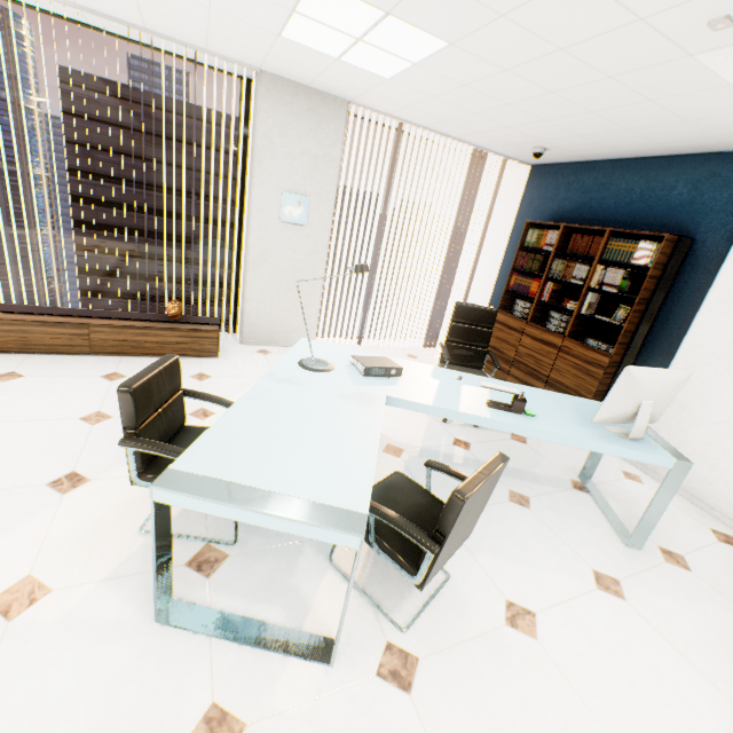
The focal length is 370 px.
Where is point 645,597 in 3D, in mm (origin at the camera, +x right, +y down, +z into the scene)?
(1694, 1402, 2227)

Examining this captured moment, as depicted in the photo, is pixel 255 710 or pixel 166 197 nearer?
pixel 255 710

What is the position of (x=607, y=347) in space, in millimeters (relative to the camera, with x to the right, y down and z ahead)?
(2622, -206, 3986)

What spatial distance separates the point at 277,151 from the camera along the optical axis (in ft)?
13.5

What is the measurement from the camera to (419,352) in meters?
5.97

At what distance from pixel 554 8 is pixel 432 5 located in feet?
2.22

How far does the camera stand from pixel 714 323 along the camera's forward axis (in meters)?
3.19

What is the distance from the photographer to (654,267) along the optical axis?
362 centimetres

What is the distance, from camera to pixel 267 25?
279 centimetres

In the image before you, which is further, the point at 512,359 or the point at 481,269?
the point at 481,269

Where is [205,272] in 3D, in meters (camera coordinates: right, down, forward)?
(-24.52, -14.40, 55.84)

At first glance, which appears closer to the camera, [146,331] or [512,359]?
[146,331]

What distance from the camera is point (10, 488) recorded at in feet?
6.89

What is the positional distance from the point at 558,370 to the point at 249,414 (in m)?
3.94

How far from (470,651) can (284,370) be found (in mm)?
1845

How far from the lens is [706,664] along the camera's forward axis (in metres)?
1.90

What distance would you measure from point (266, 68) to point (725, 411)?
17.4 ft

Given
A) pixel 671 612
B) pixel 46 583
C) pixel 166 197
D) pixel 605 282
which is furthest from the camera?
pixel 166 197

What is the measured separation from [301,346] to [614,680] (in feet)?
8.79

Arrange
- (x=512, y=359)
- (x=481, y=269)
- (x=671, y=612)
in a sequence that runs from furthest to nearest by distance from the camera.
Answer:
(x=481, y=269) → (x=512, y=359) → (x=671, y=612)

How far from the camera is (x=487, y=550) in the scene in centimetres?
234

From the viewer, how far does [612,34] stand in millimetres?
2082

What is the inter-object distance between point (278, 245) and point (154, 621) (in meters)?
3.90
